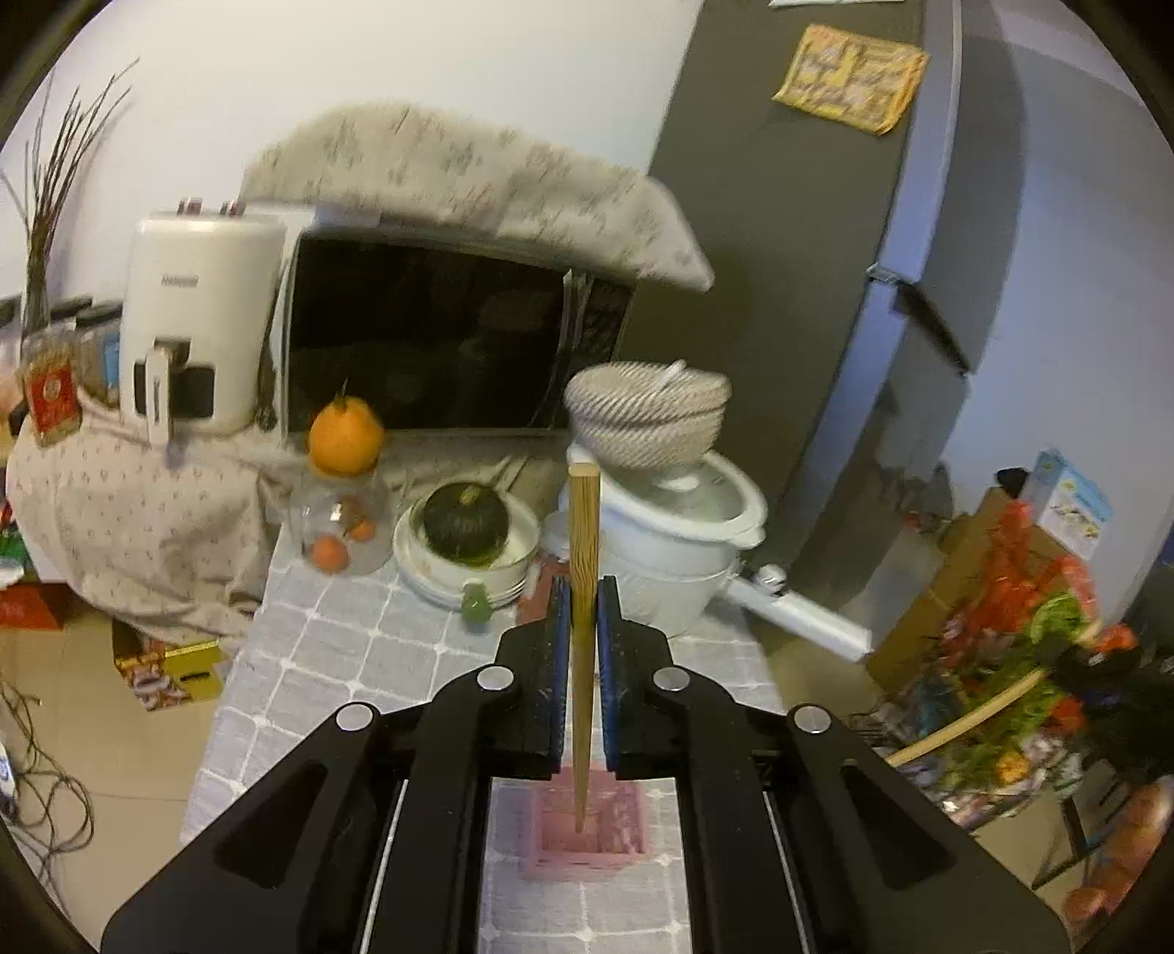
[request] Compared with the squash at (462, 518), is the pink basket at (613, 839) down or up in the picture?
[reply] down
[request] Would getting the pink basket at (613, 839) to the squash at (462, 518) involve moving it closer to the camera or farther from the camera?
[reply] farther
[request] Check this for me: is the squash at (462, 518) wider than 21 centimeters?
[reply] No.
